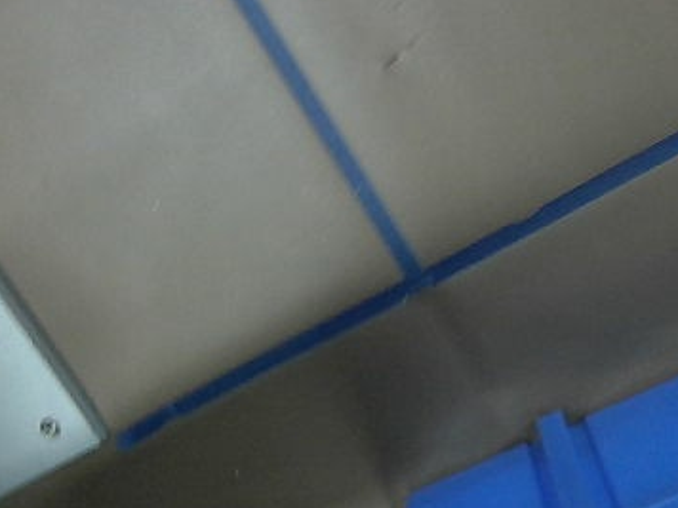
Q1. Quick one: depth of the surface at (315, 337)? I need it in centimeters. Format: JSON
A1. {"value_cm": 42.8}

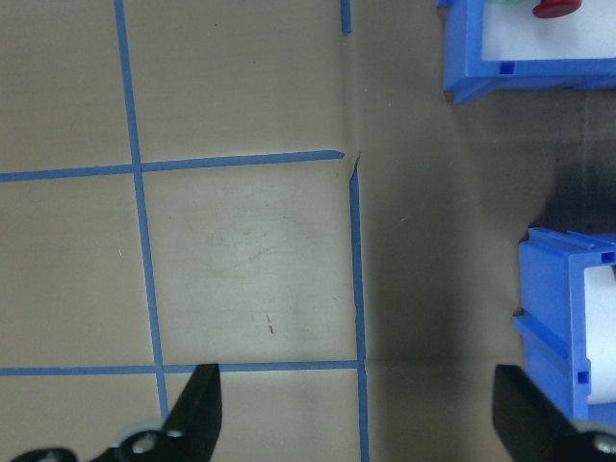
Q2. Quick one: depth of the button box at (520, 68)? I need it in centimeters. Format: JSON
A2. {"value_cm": 31.4}

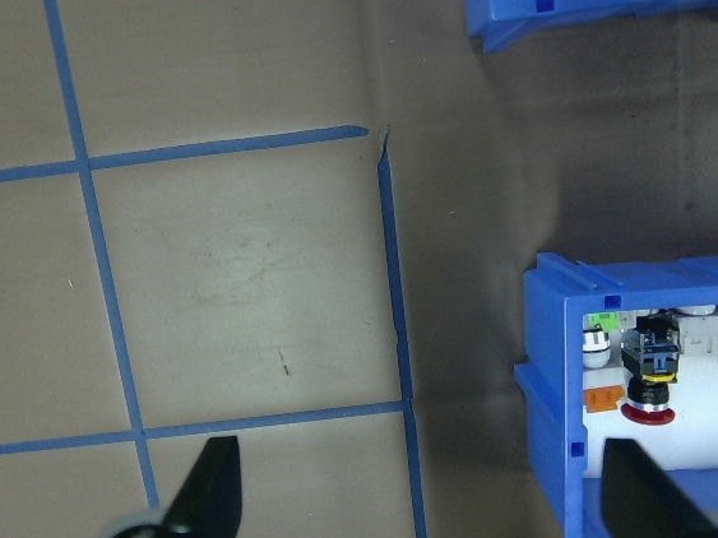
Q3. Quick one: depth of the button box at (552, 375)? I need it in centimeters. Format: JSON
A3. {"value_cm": 39.1}

